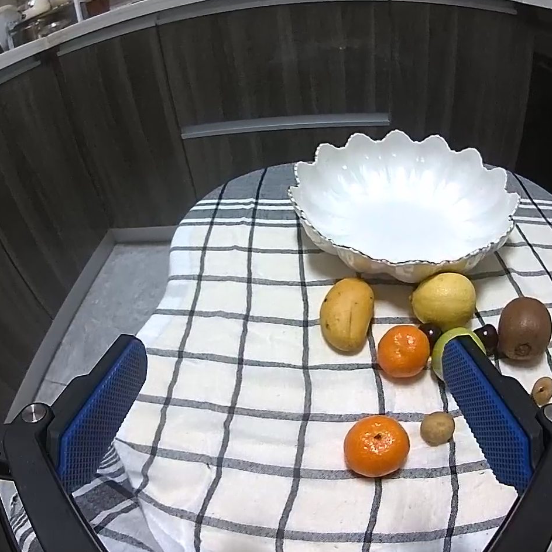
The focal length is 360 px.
**Question:** Trimming one side off the image so that the lemon stays in, which side goes, the left or right?
**Answer:** Left

**Question:** Does nudging the kiwi toward the left edge of the picture mean closing in on the mango sideways?
**Answer:** Yes

**Question:** Which side of the kiwi, right or left from the camera's view, is nearer to the mango for a hand to reach in?
**Answer:** Left

**Question:** If the left and right halves of the photo were swapped, would the lemon end up in the right half?
**Answer:** No

